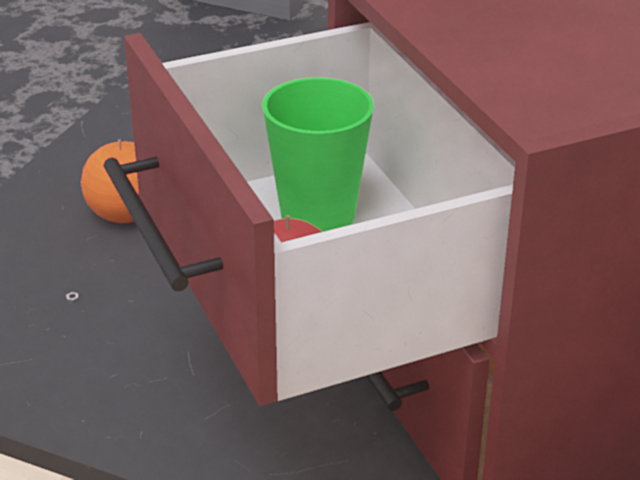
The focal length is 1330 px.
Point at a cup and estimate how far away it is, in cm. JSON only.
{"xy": [318, 157], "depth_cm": 90.2}
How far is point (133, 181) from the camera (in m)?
1.214
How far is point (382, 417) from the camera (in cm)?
104.4
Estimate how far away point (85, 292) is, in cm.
117.2
